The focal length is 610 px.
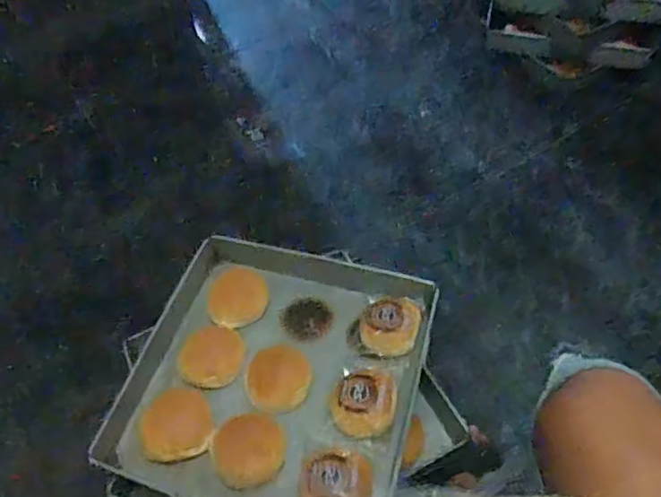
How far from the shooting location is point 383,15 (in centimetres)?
156.3

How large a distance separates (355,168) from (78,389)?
0.730 metres

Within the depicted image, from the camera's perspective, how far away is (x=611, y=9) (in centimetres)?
134.1

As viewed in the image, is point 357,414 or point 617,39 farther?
point 617,39

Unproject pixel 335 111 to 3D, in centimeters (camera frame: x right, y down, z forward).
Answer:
(1.2, -32.6, 145.1)

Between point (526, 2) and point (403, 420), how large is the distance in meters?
1.123

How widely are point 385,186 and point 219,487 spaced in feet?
2.433

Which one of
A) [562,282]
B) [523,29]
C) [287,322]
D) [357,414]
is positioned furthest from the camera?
[523,29]

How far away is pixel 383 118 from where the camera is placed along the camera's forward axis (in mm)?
1411

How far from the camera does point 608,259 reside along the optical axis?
114.9cm

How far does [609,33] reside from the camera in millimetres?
1403

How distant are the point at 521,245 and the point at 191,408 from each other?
713 millimetres

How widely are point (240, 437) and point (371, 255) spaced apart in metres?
0.549

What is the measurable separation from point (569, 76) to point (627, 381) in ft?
3.962

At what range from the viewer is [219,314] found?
3.333ft

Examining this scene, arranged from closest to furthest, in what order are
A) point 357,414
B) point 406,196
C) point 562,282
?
point 357,414
point 562,282
point 406,196

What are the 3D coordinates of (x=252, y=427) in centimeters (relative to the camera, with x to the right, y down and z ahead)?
(-11.4, 26.1, 88.8)

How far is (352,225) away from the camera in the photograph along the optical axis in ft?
4.461

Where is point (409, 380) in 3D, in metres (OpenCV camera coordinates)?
(0.119, 0.198, 0.911)

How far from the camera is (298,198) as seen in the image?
55.13 inches

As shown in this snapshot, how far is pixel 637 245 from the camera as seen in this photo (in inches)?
44.08

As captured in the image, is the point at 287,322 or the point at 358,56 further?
the point at 358,56

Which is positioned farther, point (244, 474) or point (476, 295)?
point (476, 295)
